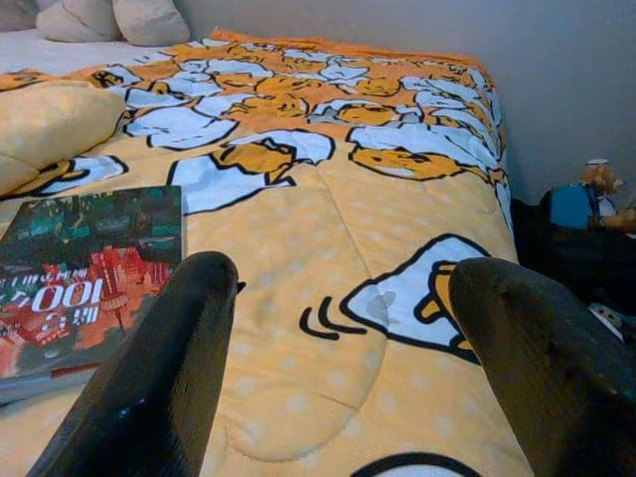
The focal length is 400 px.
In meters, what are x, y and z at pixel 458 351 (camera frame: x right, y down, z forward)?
(0.092, 0.075, 0.261)

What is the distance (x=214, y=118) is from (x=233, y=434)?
49.8 centimetres

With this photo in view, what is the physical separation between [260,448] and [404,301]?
13.9 centimetres

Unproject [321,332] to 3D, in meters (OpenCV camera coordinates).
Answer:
(0.003, 0.062, 0.260)

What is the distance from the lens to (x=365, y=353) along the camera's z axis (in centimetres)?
24.8

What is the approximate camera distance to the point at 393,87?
79.5 cm

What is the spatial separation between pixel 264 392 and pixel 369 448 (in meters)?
0.063

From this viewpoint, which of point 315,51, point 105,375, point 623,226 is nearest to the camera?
point 105,375

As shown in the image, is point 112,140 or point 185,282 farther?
point 112,140

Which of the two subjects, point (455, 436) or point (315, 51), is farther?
point (315, 51)

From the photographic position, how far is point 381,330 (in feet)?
0.867

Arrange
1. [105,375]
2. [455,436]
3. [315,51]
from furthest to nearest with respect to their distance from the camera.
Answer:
[315,51] → [455,436] → [105,375]

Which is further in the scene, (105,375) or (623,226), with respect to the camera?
(623,226)

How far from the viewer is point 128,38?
1220 mm

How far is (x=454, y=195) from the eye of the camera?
426 millimetres

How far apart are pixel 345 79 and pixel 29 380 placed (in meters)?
0.781

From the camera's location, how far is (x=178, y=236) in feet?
1.066

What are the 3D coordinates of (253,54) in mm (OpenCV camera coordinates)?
(-168, -484, 1066)

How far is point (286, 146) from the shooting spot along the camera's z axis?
49.7 cm

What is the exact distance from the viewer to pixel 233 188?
40.3 cm

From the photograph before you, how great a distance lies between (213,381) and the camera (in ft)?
0.272

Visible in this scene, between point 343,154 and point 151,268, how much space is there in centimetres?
27.6

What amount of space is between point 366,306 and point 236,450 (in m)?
0.123
